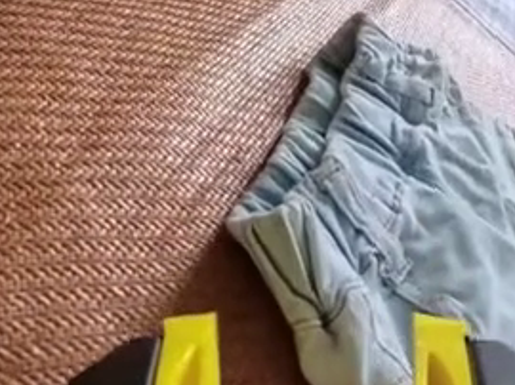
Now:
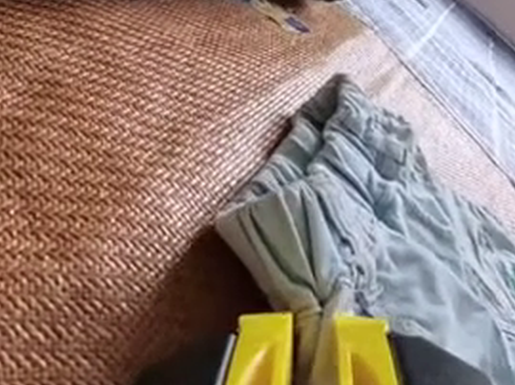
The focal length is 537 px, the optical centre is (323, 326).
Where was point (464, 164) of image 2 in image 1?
[492, 76]
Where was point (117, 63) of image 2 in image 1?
[34, 48]
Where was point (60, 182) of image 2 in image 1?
out of view
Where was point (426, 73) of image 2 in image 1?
out of view
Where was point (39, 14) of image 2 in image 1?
out of view
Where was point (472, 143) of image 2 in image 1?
[502, 50]
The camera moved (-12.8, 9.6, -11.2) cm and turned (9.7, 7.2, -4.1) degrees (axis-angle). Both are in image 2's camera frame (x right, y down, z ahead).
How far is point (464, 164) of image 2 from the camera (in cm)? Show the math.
Match in image 1: (492, 76)
Lens distortion: too large to triangulate
Depth ≈ 185.6 cm
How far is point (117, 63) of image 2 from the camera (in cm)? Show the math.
Match in image 1: (34, 48)
Lens distortion: too large to triangulate
Depth ≈ 71.8 cm
